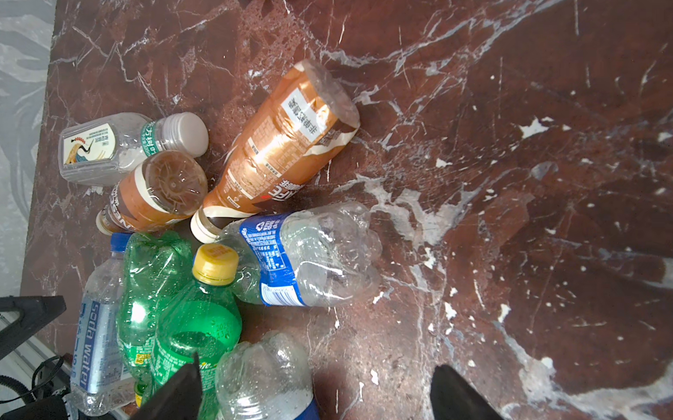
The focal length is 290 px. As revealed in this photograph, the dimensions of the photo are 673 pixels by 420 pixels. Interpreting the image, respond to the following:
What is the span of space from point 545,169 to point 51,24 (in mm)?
814

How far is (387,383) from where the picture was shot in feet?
0.647

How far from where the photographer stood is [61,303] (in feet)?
0.887

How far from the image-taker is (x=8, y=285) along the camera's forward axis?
0.495 m

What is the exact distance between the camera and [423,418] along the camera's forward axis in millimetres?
187

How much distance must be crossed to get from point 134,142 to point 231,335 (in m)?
0.196

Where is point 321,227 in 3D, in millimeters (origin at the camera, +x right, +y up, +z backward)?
(-10, -9, -164)

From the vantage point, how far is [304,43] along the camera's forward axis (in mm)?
244

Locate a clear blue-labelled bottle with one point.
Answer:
(267, 397)

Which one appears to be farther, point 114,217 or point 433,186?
point 114,217

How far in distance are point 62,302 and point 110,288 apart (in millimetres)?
66

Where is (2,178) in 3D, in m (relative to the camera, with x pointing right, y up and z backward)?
(-0.610, 0.054, -0.476)

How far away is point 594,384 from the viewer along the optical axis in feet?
0.513

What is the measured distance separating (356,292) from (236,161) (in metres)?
0.113

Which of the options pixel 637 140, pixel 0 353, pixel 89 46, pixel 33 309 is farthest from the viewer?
pixel 89 46

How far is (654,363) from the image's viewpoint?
14.9 centimetres

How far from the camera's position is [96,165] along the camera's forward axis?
0.268 meters

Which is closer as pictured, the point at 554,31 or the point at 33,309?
the point at 554,31
